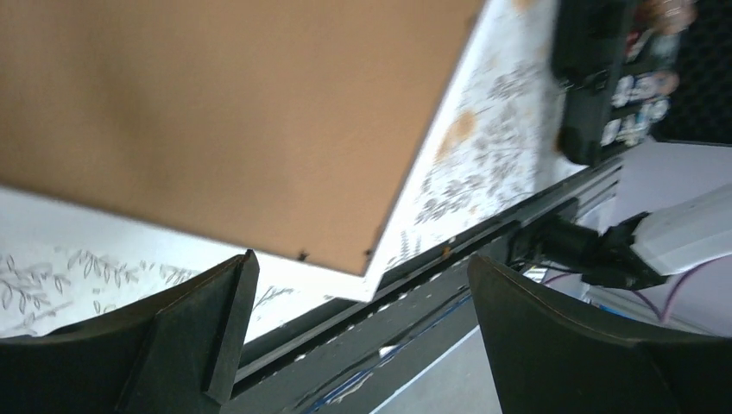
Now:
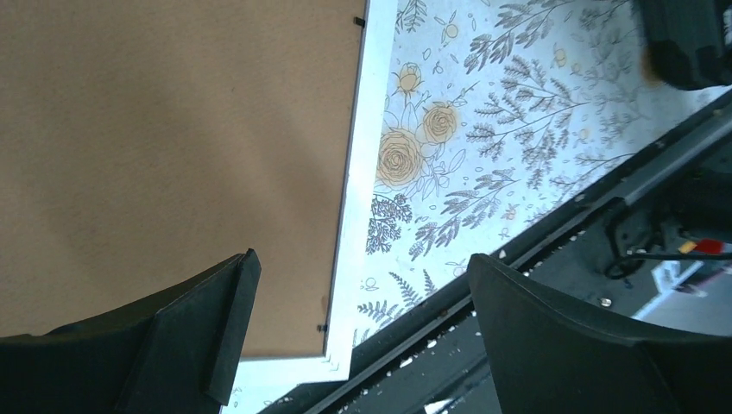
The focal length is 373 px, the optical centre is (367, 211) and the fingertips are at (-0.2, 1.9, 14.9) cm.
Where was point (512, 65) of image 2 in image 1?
[508, 105]
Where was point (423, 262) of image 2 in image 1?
[420, 228]
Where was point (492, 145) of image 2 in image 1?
[481, 155]
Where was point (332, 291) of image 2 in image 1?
[387, 222]
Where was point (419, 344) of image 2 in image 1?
[394, 295]
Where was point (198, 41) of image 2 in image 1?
out of view
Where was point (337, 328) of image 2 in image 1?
[379, 256]
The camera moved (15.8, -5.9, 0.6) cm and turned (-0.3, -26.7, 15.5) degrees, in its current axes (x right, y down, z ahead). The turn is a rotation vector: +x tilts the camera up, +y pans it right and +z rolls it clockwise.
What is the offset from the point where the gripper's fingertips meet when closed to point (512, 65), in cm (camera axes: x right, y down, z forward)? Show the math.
Same point in image 1: (508, 105)
Lens distortion: small
With the camera's turn undone = (508, 105) rotated by (0.3, 26.7, -15.5) degrees = (716, -9)
Shift in x = 716 - 512 = 204 px
Pixels from centre = 716 - 367 = 349 px
Depth = (focal length · move right - pixels from centre · move ahead) / shift = (373 · 15.8 - 349 · 0.6) / 204 = (5893.4 - 209.4) / 204 = 5684 / 204 = 27.9 cm
Right of the camera = (x - centre x) · depth / focal length = (512 - 367) · 27.9 / 373 = 10.8 cm
Down from the camera = (y - centre y) · depth / focal length = (65 - 211) · 27.9 / 373 = -10.9 cm
Offset = (right, down, depth) - fingertips = (10.8, -10.9, 27.9) - (-0.2, 1.9, 14.9) = (11.0, -12.8, 13.0) cm
Between the fingers? no
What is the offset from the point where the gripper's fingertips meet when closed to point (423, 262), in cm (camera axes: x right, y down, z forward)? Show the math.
Same point in image 1: (420, 228)
Lens distortion: small
With the camera's turn undone = (420, 228) rotated by (0.3, 26.7, -15.5) degrees = (627, 184)
Shift in x = 627 - 423 = 204 px
Pixels from centre = 627 - 367 = 260 px
Depth = (focal length · move right - pixels from centre · move ahead) / shift = (373 · 15.8 - 260 · 0.6) / 204 = (5893.4 - 156) / 204 = 5737.4 / 204 = 28.1 cm
Right of the camera = (x - centre x) · depth / focal length = (423 - 367) · 28.1 / 373 = 4.2 cm
Down from the camera = (y - centre y) · depth / focal length = (262 - 211) · 28.1 / 373 = 3.8 cm
Offset = (right, down, depth) - fingertips = (4.2, 3.8, 28.1) - (-0.2, 1.9, 14.9) = (4.4, 1.9, 13.2) cm
Between the fingers? no
